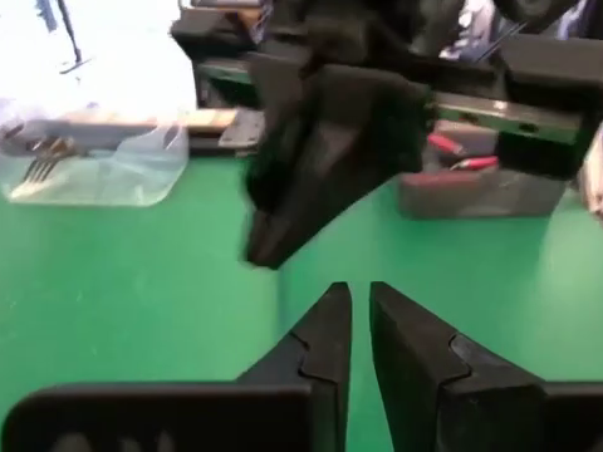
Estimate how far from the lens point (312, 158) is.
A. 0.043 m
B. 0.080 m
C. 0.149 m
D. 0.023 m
C.
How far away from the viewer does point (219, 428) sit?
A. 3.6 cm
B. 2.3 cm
A.
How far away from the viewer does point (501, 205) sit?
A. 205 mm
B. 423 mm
B.
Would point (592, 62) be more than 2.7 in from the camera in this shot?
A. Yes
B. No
A.
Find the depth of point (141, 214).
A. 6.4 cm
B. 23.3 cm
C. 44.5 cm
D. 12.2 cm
C.
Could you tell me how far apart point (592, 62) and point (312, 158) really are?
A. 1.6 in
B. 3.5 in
B.
